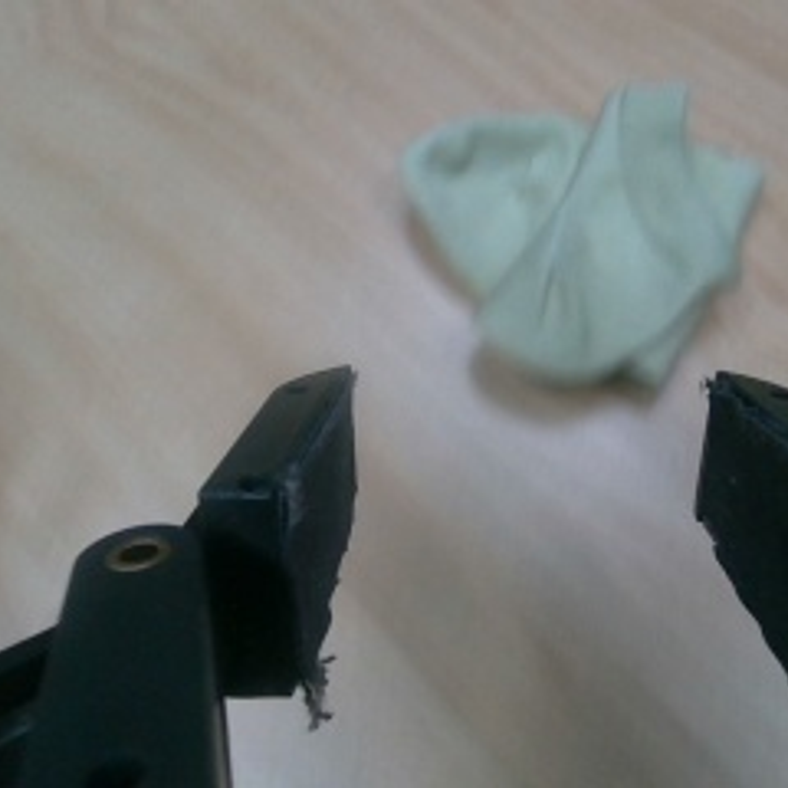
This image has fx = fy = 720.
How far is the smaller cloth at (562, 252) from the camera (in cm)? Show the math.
Real size ≈ 8.8 cm
Opposite edges: (457, 274), (746, 214)
Apparent size = √((746 - 457)² + (274 - 214)²) = 295 px
Distance = focal length · real size / apparent size = 720 · 8.8 / 295 = 21.5 cm
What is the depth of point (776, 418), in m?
0.084
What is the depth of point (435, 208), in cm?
21.3
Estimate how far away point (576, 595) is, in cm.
16.7
